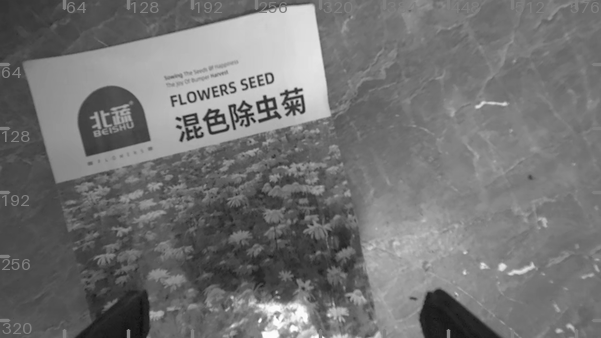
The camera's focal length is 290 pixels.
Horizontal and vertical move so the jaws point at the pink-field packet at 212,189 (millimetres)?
I'd say 29 millimetres left and 18 millimetres up.
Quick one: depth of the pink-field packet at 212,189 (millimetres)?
I'd estimate 117 millimetres.
